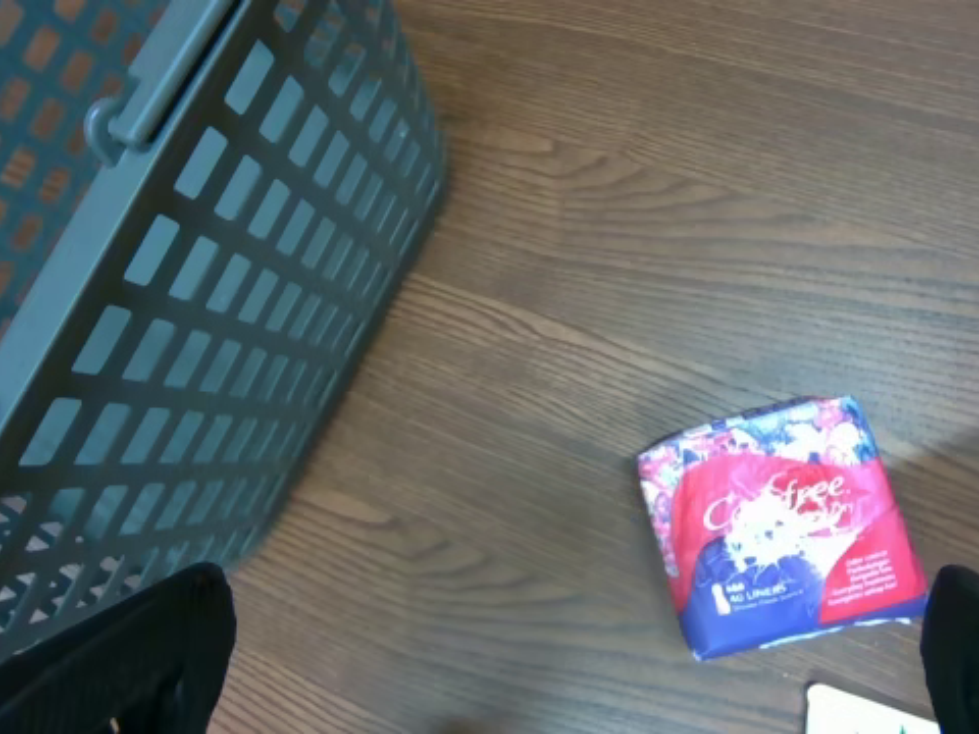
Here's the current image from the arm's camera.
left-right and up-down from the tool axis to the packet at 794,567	Right 4.7 inches, down 6.9 inches
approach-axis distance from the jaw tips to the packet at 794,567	7.7 inches
